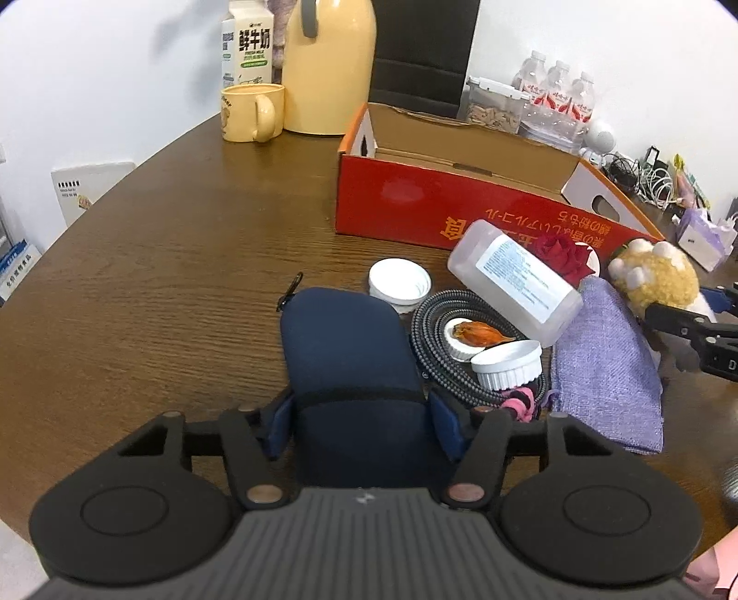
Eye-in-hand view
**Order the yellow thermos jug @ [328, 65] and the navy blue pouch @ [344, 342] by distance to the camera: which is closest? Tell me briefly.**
Going with the navy blue pouch.

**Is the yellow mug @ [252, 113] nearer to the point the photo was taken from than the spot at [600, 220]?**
no

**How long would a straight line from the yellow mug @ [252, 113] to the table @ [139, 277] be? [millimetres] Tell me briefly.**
~299 millimeters

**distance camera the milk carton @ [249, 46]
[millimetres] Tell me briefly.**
Close to 427 millimeters.

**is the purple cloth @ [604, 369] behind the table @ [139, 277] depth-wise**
no

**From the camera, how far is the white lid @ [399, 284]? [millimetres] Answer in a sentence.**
The depth is 223 millimeters.

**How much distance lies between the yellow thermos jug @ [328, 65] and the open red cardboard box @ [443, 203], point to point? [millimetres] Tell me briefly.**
Straight line: 319 millimeters.

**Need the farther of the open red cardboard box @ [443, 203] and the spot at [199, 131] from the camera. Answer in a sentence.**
The spot at [199, 131] is deeper.

